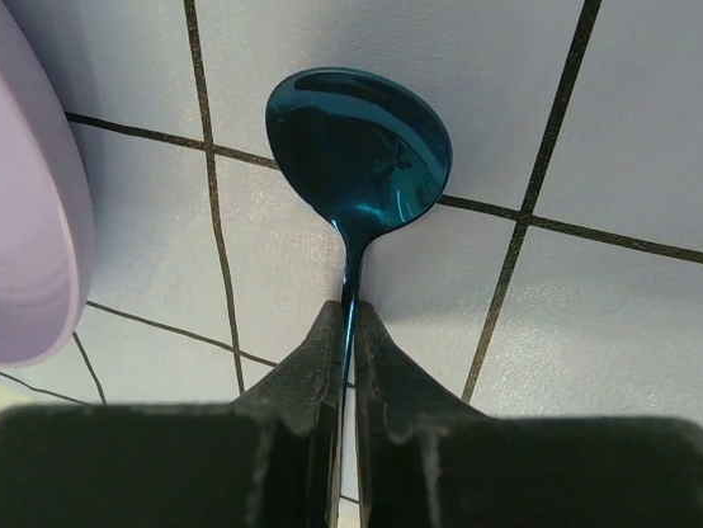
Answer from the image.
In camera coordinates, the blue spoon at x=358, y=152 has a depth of 4 inches.
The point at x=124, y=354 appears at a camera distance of 8 inches.
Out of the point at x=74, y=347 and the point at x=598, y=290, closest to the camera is the point at x=598, y=290.
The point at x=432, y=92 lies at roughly 4 inches from the camera.
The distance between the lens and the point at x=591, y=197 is 4 inches.
